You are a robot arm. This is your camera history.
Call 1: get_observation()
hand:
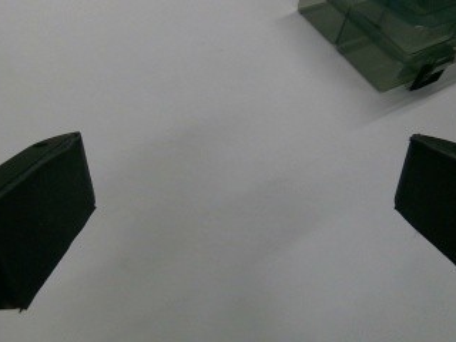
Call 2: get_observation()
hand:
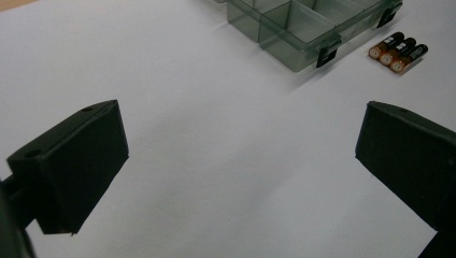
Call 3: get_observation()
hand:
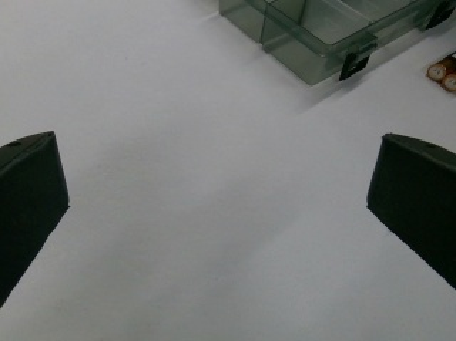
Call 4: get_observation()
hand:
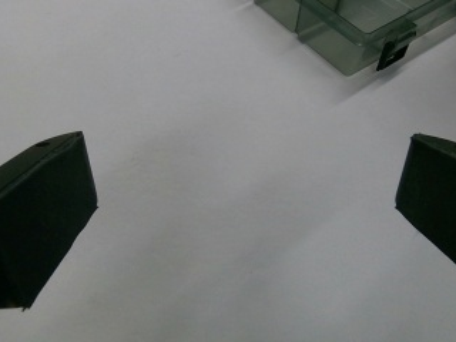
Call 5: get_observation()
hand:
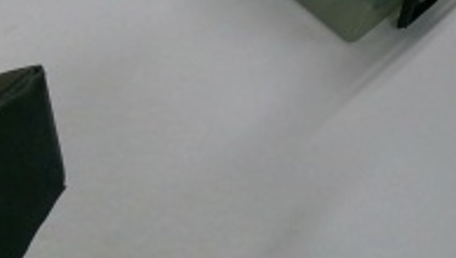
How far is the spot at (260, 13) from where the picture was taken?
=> about 240mm
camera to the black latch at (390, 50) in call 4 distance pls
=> about 228mm
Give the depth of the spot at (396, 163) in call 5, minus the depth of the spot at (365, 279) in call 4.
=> 32mm
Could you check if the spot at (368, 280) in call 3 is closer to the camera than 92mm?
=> no
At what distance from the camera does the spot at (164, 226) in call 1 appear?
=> about 190mm
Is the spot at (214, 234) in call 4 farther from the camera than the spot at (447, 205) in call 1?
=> yes
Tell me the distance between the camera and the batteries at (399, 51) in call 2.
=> about 260mm
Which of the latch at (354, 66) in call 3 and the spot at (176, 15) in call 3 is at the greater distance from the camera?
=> the spot at (176, 15) in call 3
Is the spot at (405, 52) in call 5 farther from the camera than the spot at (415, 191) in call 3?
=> yes
